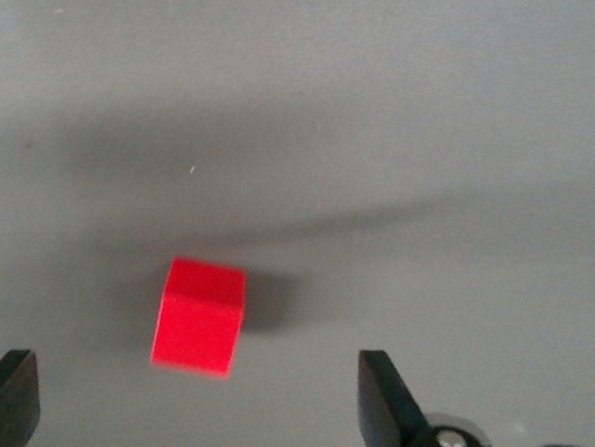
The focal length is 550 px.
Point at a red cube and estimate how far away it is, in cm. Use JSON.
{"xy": [197, 316], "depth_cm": 22.8}
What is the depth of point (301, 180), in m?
0.243
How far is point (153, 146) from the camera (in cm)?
24.1
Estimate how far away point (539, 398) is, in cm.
27.4
